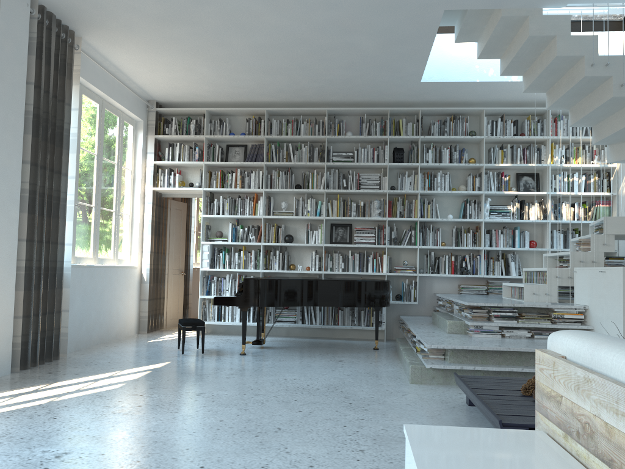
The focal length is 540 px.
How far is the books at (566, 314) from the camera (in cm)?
515.3
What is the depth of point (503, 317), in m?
5.20
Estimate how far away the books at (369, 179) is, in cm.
746.6
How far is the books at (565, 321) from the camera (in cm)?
517.1
